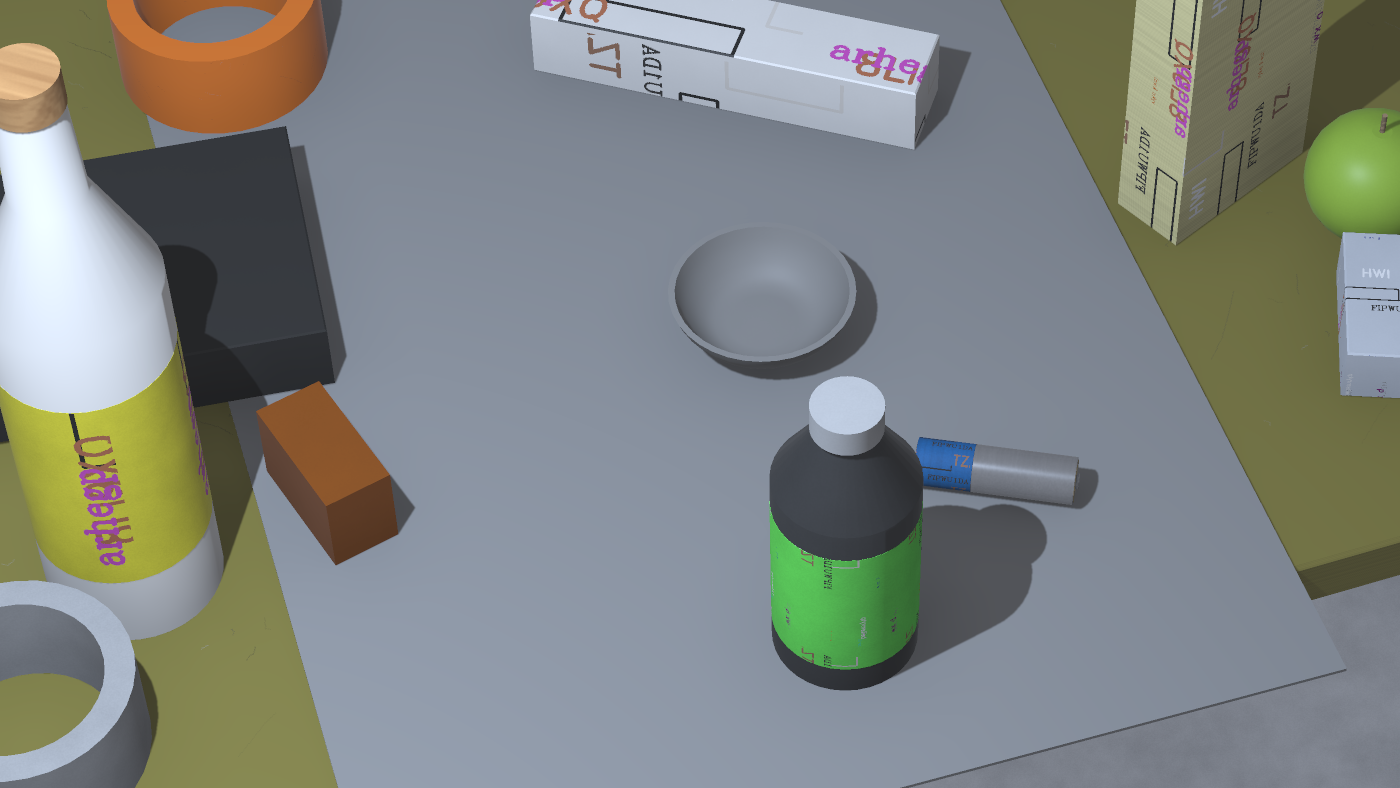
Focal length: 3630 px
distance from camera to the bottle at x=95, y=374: 4.6 feet
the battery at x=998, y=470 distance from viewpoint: 5.1 feet
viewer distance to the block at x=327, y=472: 5.1 feet
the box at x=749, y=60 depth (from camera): 5.6 feet
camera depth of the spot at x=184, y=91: 5.6 feet
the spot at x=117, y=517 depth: 4.9 feet
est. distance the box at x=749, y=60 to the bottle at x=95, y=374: 1.4 feet
